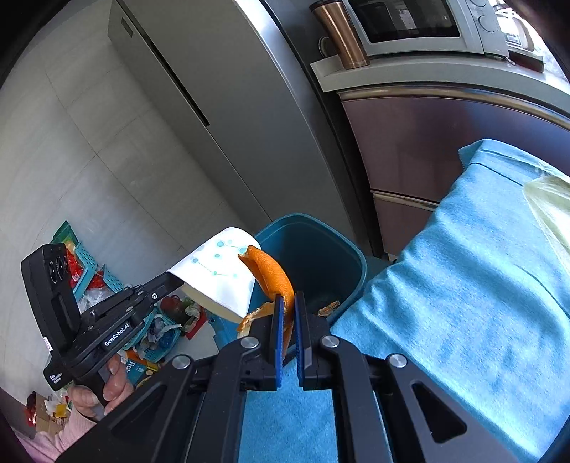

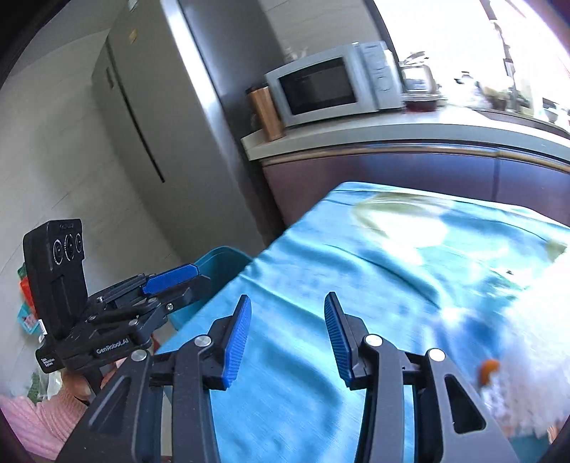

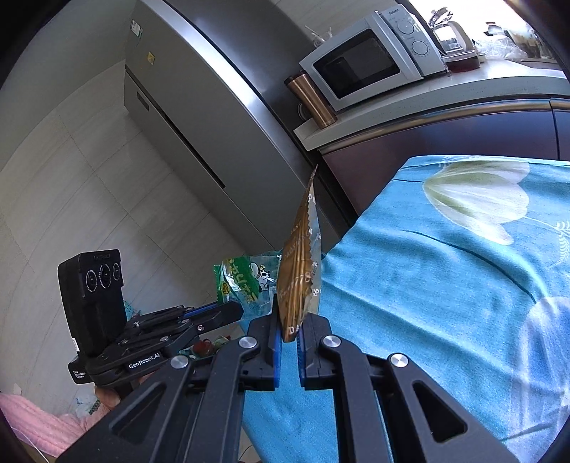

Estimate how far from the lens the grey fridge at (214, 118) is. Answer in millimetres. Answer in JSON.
{"value_mm": 649}
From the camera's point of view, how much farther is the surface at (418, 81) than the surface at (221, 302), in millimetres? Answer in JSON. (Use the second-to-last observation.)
{"value_mm": 305}
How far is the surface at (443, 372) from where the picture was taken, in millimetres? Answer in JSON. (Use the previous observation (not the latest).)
{"value_mm": 53}
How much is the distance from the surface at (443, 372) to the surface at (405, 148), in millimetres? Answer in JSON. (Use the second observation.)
{"value_mm": 536}
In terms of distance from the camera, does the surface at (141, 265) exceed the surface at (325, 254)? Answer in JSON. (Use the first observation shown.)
{"value": true}
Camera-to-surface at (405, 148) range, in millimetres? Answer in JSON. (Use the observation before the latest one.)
{"value_mm": 441}
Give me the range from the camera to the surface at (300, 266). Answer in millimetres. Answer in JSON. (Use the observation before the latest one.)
{"value_mm": 279}
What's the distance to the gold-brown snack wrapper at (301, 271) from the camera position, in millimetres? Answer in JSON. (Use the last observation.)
{"value_mm": 91}
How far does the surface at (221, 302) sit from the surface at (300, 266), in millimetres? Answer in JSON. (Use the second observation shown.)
{"value_mm": 115}
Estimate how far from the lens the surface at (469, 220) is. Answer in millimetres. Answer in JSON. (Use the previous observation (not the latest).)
{"value_mm": 219}
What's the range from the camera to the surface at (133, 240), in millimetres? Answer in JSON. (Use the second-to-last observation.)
{"value_mm": 1183}
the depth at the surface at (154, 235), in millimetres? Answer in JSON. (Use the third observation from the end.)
{"value_mm": 1140}
